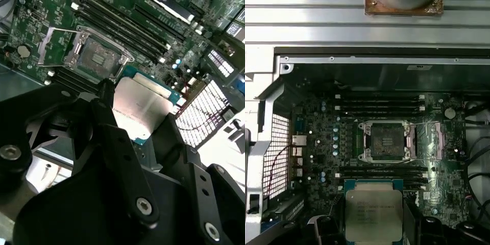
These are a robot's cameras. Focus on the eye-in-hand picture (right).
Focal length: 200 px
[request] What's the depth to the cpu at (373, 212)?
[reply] Along the camera's viewing axis, the cpu at (373, 212) is 0.152 m out.
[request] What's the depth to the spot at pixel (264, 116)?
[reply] Along the camera's viewing axis, the spot at pixel (264, 116) is 0.226 m out.
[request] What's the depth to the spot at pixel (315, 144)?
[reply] Along the camera's viewing axis, the spot at pixel (315, 144) is 0.356 m out.
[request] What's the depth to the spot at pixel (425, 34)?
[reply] Along the camera's viewing axis, the spot at pixel (425, 34) is 0.410 m out.
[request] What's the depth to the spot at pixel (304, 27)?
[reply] Along the camera's viewing axis, the spot at pixel (304, 27) is 0.400 m out.
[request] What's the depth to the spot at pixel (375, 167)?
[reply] Along the camera's viewing axis, the spot at pixel (375, 167) is 0.357 m out.
